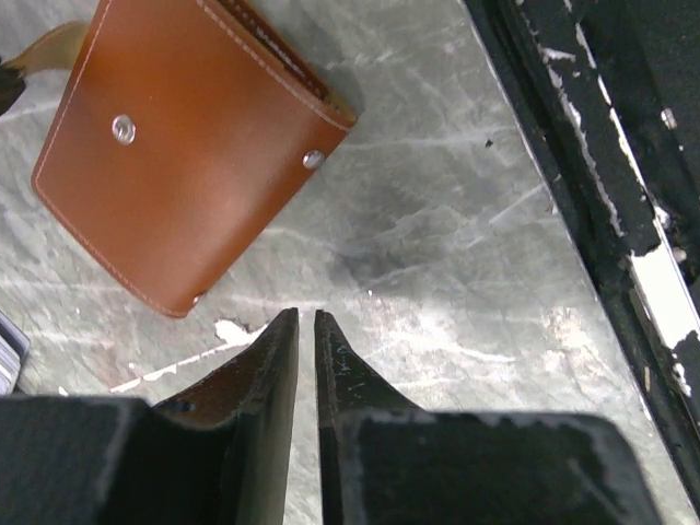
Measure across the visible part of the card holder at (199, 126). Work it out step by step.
Physical size ≈ 8.0 cm
Opposite edges: (81, 51), (270, 220)
Size in pixels = √((270 − 81)² + (220 − 51)²) = 254 px
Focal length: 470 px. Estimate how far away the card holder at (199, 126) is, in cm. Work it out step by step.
Depth = focal length × physical size / size in pixels = 470 × 8.0 / 254 = 14.8 cm
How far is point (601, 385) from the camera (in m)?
0.146
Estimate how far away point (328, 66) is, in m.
0.141
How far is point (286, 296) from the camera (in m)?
0.177
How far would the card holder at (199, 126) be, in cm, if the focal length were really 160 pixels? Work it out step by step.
Depth = focal length × physical size / size in pixels = 160 × 8.0 / 254 = 5.0 cm
